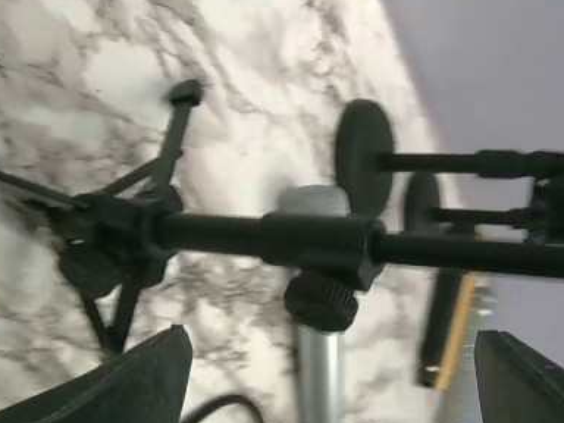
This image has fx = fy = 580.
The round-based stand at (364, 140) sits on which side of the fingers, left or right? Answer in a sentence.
To line up with the round-based stand at (364, 140), the gripper must shift right.

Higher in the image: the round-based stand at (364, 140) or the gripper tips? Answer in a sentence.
In the image, the round-based stand at (364, 140) appears higher than the gripper tips.

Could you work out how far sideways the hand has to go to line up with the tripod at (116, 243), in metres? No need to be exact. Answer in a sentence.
Compared with the fingertips, the tripod at (116, 243) sits off to the side by 0.08 metres to the left.

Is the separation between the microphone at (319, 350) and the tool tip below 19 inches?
yep

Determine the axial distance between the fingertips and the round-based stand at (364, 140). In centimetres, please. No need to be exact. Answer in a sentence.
The approach-axis offset between the TCP and the round-based stand at (364, 140) is 32 centimetres.

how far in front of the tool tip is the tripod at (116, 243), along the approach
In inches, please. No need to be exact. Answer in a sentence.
Counting only the direction the gripper points, the tripod at (116, 243) is ahead of the jaw tips by 2 inches.

